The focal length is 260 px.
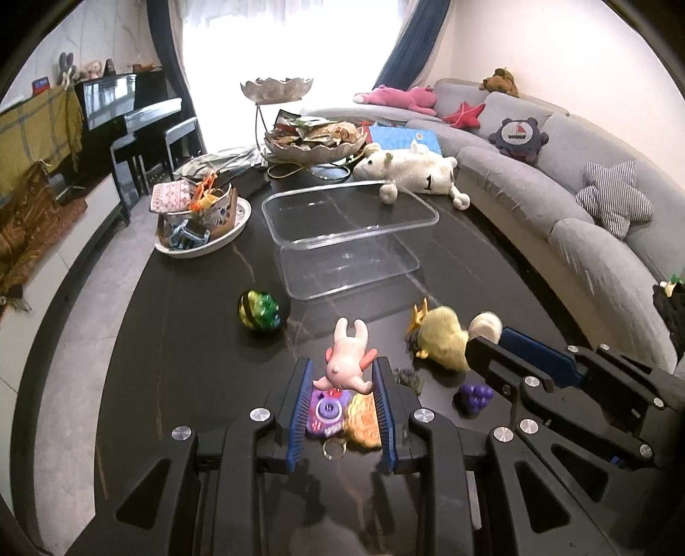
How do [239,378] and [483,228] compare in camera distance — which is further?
[483,228]

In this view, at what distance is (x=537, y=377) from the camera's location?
0.08m

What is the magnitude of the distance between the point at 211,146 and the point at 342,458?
289.5 cm

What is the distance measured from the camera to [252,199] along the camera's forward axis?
56.1 centimetres

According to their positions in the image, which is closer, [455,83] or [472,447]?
[472,447]

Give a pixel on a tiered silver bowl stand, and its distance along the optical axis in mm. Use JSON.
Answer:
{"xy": [315, 141], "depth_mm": 554}

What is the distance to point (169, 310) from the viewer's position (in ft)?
1.08

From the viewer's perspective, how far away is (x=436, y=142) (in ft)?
2.35

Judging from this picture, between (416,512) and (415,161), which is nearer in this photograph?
(416,512)

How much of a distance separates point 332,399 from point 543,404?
0.20 m

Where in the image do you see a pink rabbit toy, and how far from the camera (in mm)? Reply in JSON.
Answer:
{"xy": [348, 359], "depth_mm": 117}

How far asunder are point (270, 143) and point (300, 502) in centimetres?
71.5

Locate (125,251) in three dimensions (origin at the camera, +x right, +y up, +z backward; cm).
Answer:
(-121.6, 26.0, -109.0)

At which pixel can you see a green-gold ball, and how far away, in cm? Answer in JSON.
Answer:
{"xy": [260, 310], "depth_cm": 27.4}

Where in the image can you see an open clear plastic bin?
[349,240]

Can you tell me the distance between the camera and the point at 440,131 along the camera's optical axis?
134.1 centimetres

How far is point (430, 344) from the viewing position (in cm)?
27.5

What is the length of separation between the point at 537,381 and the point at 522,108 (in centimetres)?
206.4

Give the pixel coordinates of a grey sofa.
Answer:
[586, 246]

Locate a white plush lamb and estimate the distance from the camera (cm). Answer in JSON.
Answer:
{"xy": [422, 173], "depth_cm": 57.9}

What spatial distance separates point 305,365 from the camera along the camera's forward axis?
11.2 cm

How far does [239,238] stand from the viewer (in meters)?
0.45

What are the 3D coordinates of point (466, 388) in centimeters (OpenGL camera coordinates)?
(12.9, -9.6, -24.5)
